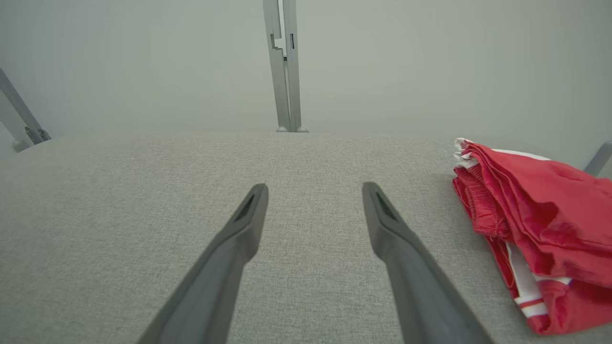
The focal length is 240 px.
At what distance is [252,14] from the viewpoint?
1.948 ft

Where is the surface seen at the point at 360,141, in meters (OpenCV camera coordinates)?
(0.098, -0.051, 0.418)

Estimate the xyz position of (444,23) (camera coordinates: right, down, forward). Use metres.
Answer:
(0.336, -0.354, 0.556)

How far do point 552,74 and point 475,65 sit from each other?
0.207 meters

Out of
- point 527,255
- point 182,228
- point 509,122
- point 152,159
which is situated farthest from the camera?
point 509,122

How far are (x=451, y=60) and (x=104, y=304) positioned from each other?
792 mm

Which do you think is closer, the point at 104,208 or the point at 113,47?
the point at 104,208

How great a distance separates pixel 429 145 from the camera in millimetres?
397

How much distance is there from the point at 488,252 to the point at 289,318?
0.647ft

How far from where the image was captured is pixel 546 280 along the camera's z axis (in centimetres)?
16.9

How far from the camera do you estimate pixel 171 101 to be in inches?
29.98

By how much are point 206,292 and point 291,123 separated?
0.726 m

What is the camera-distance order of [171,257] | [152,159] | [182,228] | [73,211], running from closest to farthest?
[171,257] < [182,228] < [73,211] < [152,159]

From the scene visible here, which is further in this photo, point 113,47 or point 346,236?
point 113,47

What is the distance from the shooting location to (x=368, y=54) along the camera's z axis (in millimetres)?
618

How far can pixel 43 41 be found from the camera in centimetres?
68.9

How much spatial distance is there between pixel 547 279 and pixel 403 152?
0.787 ft

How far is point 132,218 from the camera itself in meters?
0.273

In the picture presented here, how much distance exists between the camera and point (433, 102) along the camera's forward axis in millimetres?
667

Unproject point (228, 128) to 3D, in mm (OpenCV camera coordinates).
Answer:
(-255, -140, 794)

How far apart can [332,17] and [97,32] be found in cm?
67.8

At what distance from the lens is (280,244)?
23.8 centimetres

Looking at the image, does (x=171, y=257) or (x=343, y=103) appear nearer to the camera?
(x=171, y=257)
